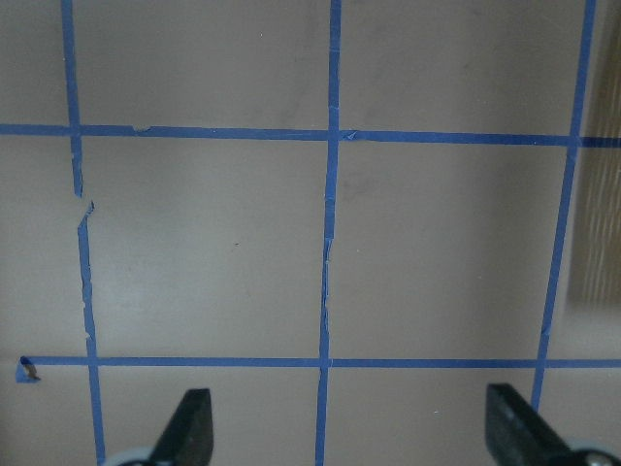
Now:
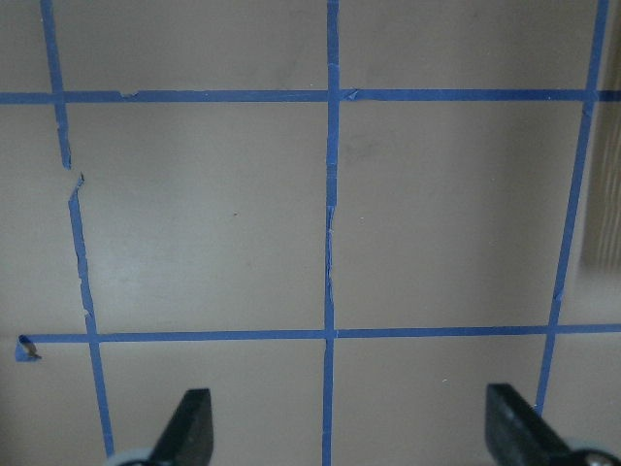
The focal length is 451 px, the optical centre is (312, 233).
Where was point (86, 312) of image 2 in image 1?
[88, 335]
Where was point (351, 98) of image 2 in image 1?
[350, 138]
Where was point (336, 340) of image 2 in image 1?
[330, 369]
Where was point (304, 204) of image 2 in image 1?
[302, 236]
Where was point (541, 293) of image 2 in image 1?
[530, 328]
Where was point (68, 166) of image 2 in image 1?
[79, 194]
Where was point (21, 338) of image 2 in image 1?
[22, 359]
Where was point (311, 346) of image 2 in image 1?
[306, 374]
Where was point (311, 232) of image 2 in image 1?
[309, 263]
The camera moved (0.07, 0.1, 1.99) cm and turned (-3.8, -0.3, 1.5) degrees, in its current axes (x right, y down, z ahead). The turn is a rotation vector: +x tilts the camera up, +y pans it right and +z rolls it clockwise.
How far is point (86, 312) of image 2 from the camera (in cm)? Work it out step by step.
Same point in image 1: (88, 335)
Lens distortion: small
Corrected for the turn = (88, 335) rotated by (3.8, 0.3, -1.5) degrees = (96, 309)
Shift in x = 96 - 86 = 10 px
Pixels from centre = 96 - 312 = -216 px
Depth = (focal length * move right - pixels from centre * move ahead) / shift = (451 * 0.07 - (-216) * 1.99) / 10 = (31.57 - (-429.84)) / 10 = 461.41 / 10 = 46.1 cm
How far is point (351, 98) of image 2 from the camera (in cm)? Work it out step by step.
Same point in image 1: (350, 138)
Lens distortion: small
Corrected for the turn = (350, 138) rotated by (3.8, 0.3, -1.5) degrees = (350, 105)
Shift in y = 105 - 98 = 7 px, too small to triangulate
Estimated depth ~ 40.8 cm
